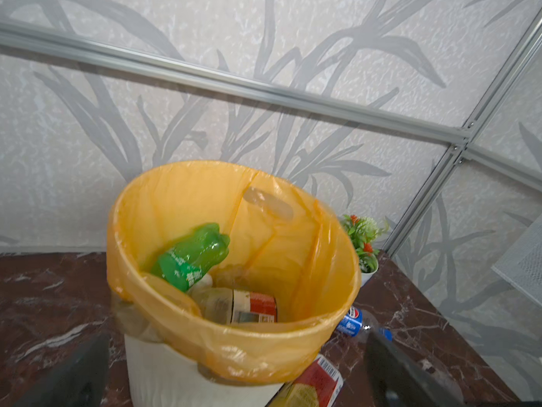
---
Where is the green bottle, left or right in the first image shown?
left
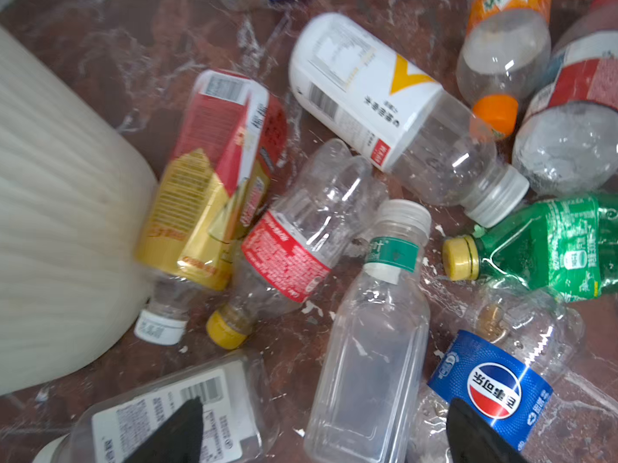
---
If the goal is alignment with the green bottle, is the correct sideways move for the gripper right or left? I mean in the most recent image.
right
